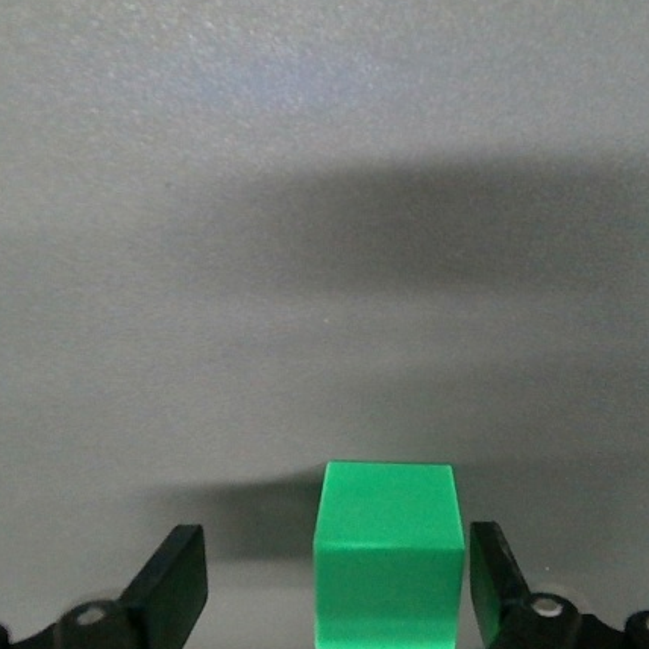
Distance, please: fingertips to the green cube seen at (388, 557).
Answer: 4.0 centimetres
